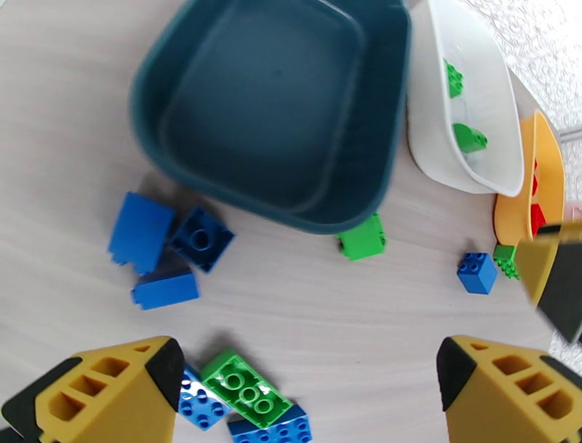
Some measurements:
Tell me if the long green brick seen at x=245, y=387 is further right than the fingers.
A: No
B: Yes
Answer: A
100 mm forward along the gripper axis — would that still leave it short of the long green brick seen at x=245, y=387?
A: Yes
B: No
Answer: B
What is the vertical displacement of the long green brick seen at x=245, y=387 from the gripper axis in the gripper's frame?
A: 104 mm down
B: 104 mm up
Answer: A
